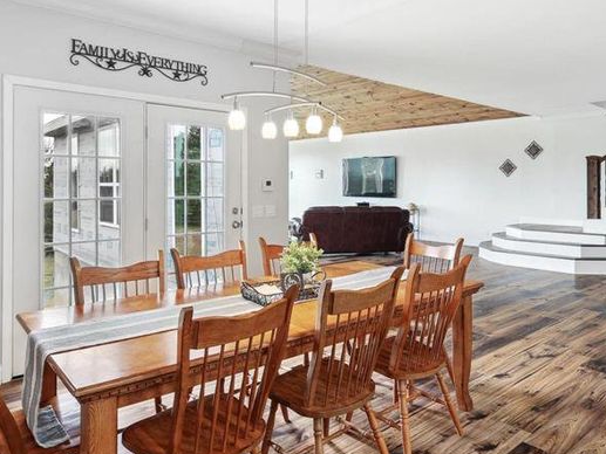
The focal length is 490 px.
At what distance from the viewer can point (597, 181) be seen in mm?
7663

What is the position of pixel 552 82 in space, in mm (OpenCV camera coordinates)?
(3032, -1765, 5755)

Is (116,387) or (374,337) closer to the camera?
(116,387)

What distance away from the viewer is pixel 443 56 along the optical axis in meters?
4.69

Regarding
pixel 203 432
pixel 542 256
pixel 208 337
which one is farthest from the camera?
pixel 542 256

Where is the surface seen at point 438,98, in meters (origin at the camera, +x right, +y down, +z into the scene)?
(2.32, -2.20, 8.13)

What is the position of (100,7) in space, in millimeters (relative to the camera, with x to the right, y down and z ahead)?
(-1481, -1613, 3481)

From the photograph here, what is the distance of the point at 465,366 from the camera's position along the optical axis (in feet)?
9.98

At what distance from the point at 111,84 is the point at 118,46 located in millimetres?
313

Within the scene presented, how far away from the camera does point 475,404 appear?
10.4 ft

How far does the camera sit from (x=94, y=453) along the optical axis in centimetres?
168

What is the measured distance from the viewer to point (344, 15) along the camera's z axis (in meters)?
3.59

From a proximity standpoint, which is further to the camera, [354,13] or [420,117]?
[420,117]

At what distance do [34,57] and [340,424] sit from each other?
3.11m

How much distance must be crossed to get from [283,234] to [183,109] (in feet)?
5.10

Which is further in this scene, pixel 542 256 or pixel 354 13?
pixel 542 256

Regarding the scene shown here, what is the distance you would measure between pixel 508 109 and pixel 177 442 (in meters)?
7.77

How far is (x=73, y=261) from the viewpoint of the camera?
2.57 meters

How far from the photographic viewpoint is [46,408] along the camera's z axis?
2130 mm

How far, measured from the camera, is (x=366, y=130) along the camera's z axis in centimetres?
1088

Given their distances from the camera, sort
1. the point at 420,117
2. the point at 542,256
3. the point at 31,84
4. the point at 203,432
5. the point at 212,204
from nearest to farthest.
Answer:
the point at 203,432
the point at 31,84
the point at 212,204
the point at 542,256
the point at 420,117

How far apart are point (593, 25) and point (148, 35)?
3548 millimetres

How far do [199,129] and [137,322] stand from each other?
235cm
